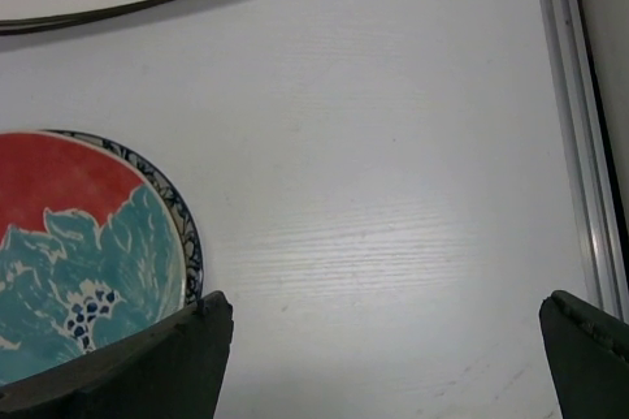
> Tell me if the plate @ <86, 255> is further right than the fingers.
No
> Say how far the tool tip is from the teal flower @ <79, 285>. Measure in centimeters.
27.2
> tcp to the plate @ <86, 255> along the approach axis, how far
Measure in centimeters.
12.6
